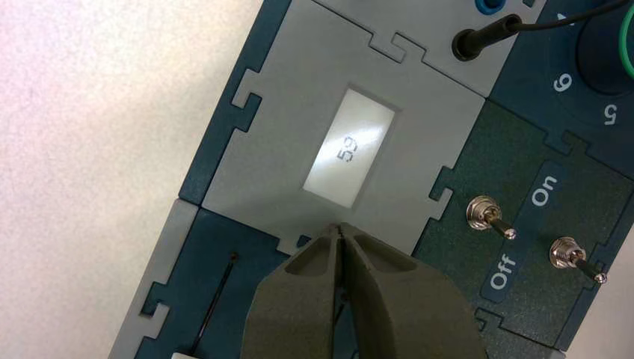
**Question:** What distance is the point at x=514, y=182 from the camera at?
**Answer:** Its depth is about 159 millimetres.

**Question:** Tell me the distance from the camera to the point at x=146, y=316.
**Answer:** 138 millimetres from the camera.

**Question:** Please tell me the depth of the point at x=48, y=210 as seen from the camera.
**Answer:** I'd estimate 128 millimetres.

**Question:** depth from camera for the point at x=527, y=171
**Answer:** The point at x=527, y=171 sits about 159 millimetres away.

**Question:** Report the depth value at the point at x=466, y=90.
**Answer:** It's roughly 149 millimetres from the lens.

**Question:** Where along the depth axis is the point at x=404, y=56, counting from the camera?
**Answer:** The camera is 142 millimetres from the point at x=404, y=56.

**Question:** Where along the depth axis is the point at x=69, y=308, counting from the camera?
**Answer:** 133 millimetres.

